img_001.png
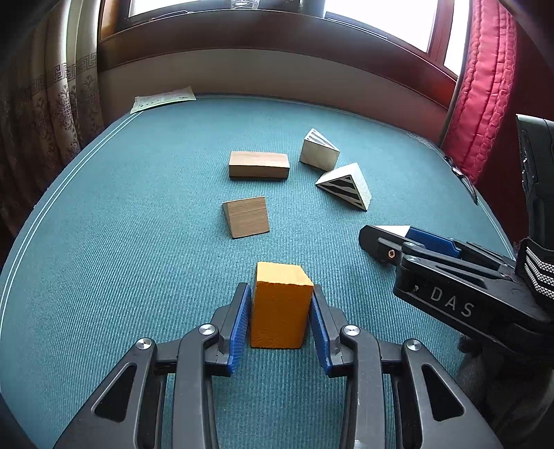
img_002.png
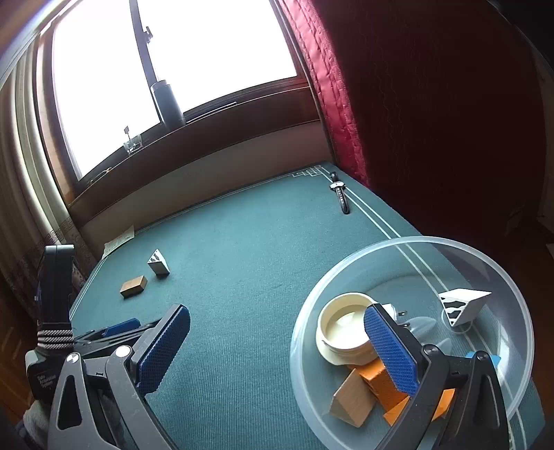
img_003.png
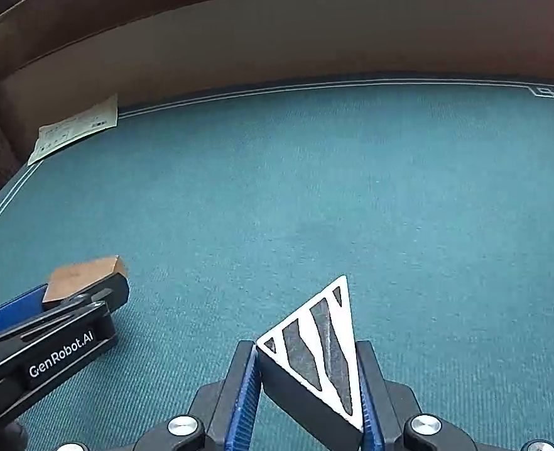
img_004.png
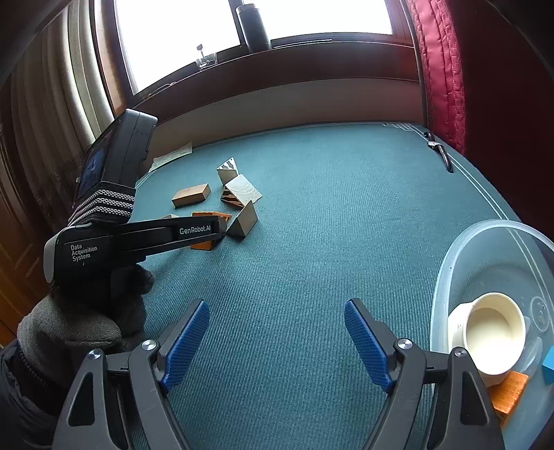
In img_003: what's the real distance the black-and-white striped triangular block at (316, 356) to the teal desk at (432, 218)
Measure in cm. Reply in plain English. The straight-line distance between the black-and-white striped triangular block at (316, 356) and the teal desk at (432, 218) is 17.6 centimeters.
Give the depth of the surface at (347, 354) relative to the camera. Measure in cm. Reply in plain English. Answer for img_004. The camera sees the surface at (347, 354) at a depth of 11.9 centimeters.
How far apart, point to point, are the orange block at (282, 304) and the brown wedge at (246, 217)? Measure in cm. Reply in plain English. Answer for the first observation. Going straight from the orange block at (282, 304) to the brown wedge at (246, 217) covers 7.4 centimeters.
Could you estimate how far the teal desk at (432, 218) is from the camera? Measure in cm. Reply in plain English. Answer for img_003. The teal desk at (432, 218) sits 24.4 centimeters from the camera.
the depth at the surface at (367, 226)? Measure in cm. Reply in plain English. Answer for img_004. The estimated depth of the surface at (367, 226) from the camera is 19.5 centimeters.
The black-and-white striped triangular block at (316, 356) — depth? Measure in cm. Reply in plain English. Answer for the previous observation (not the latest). From the lens, the black-and-white striped triangular block at (316, 356) is about 10.0 centimeters away.
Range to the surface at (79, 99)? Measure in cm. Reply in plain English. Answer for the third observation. The camera sees the surface at (79, 99) at a depth of 56.0 centimeters.
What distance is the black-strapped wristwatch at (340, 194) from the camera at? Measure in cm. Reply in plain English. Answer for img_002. The black-strapped wristwatch at (340, 194) sits 36.5 centimeters from the camera.
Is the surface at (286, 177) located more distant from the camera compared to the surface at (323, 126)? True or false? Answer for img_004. false
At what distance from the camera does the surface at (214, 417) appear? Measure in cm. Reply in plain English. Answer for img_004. The photo places the surface at (214, 417) at a depth of 10.0 centimeters.
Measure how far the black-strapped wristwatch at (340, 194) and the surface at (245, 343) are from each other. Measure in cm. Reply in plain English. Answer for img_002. Straight-line distance, the black-strapped wristwatch at (340, 194) to the surface at (245, 343): 29.1 centimeters.
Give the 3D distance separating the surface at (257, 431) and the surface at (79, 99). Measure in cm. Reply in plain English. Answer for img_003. From the surface at (257, 431) to the surface at (79, 99) it is 59.5 centimeters.
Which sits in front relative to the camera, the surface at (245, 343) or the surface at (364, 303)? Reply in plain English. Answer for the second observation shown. In the comparison between the surface at (245, 343) and the surface at (364, 303), the closer to the camera is the surface at (364, 303).
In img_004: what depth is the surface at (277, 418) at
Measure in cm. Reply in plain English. The camera sees the surface at (277, 418) at a depth of 9.7 centimeters.
